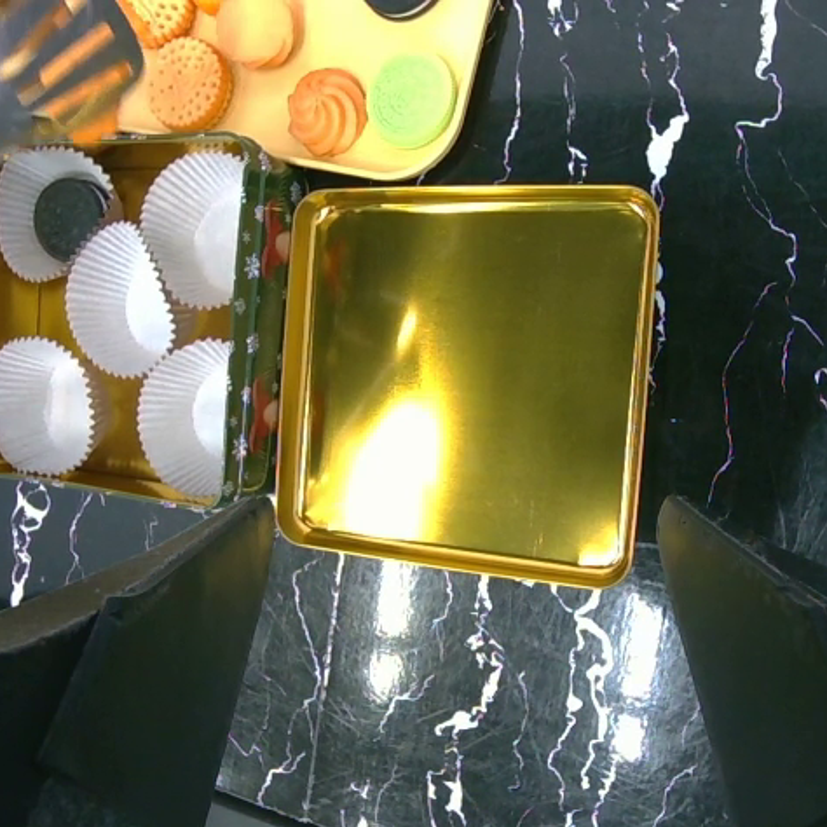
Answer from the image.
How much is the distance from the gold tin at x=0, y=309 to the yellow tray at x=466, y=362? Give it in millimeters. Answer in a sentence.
The gold tin at x=0, y=309 and the yellow tray at x=466, y=362 sit about 254 mm from each other.
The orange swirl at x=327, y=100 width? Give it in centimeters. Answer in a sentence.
For the orange swirl at x=327, y=100, the width is 3.7 cm.
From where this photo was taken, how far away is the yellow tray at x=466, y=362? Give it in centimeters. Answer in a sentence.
The distance between the lens and the yellow tray at x=466, y=362 is 32.4 cm.
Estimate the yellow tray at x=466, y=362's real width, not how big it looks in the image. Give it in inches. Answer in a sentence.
The true width of the yellow tray at x=466, y=362 is 6.8 in.
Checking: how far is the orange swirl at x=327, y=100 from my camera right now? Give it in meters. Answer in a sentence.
The range from the camera to the orange swirl at x=327, y=100 is 0.324 m.
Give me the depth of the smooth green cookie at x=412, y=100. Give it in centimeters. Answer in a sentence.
Seen from the camera, the smooth green cookie at x=412, y=100 lies at a depth of 31.6 cm.
